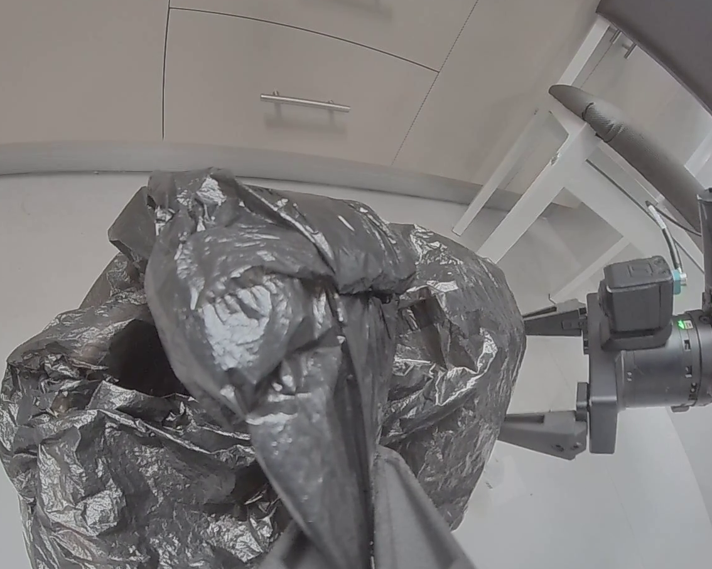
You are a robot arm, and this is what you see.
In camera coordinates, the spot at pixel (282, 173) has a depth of 69cm.
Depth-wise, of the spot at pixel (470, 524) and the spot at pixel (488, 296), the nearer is the spot at pixel (488, 296).
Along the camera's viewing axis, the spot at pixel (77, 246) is 43cm out.
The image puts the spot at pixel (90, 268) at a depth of 42cm.
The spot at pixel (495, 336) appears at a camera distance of 11cm.
